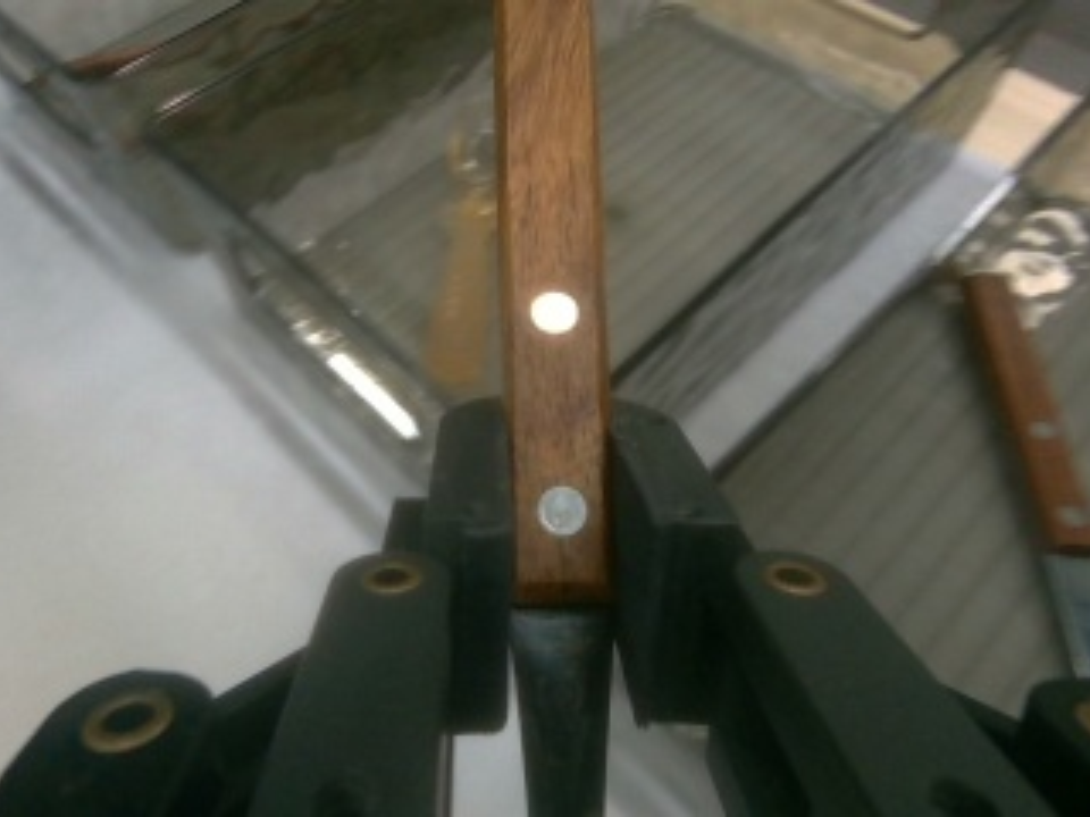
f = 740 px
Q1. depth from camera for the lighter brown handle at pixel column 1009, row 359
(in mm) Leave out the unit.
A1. 234

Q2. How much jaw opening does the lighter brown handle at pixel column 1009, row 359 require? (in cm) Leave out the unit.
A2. 1.6

